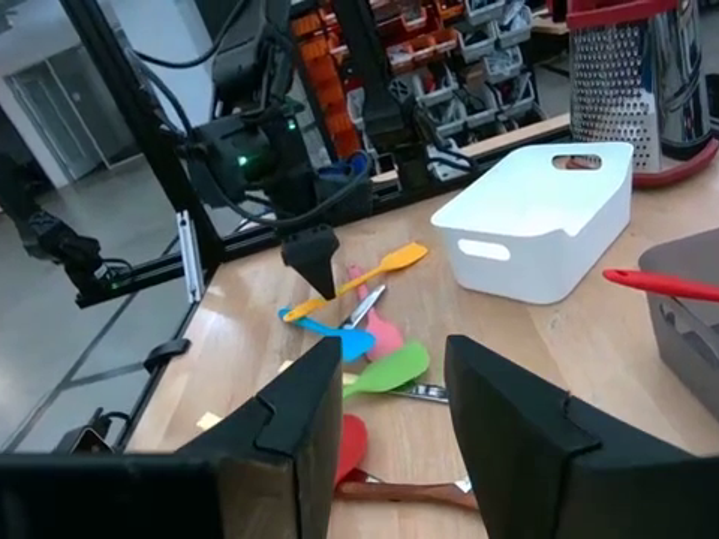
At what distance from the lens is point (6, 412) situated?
2.33 m

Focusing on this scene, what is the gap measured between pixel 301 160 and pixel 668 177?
0.41 metres

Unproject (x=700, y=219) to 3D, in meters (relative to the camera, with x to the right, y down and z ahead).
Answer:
(0.344, -0.051, 0.495)

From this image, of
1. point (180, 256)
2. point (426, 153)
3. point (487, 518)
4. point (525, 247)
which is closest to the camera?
point (487, 518)

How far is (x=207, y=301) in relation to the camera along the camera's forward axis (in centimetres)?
71.0

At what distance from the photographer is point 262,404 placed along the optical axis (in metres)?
0.07

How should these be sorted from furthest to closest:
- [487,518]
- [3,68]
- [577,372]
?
[3,68]
[577,372]
[487,518]

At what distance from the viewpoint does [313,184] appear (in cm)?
49.8

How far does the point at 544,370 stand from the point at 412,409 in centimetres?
11.2

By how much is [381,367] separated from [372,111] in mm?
400

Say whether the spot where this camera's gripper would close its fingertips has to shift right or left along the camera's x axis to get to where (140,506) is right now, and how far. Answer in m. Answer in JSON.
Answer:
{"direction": "left", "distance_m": 0.023}

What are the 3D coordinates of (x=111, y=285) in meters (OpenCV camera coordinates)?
(-0.445, 0.028, 0.850)

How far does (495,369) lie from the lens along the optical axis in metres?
0.09

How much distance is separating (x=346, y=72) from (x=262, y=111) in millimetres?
1974

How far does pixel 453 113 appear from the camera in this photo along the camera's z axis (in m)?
2.23

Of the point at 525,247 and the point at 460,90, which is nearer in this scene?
the point at 525,247

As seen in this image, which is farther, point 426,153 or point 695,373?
point 426,153

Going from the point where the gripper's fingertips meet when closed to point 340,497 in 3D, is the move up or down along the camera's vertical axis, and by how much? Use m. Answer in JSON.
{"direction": "down", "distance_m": 0.146}

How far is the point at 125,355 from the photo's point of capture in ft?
7.97

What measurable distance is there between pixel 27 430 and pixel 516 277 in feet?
8.01

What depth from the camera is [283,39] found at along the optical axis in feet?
1.54

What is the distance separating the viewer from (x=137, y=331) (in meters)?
2.61

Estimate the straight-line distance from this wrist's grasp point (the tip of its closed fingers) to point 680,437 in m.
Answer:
0.30

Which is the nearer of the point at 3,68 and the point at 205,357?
the point at 205,357

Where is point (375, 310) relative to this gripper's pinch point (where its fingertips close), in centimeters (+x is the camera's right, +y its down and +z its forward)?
(1.0, 2.7, 43.5)

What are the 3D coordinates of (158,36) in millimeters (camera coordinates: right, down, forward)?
(-1950, -2252, 4594)

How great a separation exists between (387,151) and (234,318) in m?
0.33
